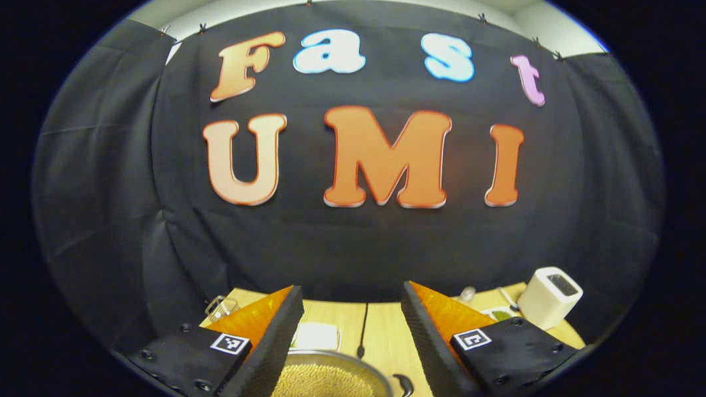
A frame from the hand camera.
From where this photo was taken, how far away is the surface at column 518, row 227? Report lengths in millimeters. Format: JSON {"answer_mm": 546}
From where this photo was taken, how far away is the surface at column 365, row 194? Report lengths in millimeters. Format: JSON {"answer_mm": 546}
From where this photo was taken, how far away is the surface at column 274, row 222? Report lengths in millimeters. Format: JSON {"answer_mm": 587}
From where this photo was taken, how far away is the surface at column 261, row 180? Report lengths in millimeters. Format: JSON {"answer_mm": 567}
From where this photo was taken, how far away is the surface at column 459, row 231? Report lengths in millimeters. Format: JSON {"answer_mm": 559}
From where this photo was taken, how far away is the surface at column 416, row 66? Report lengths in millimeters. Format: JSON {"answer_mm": 451}
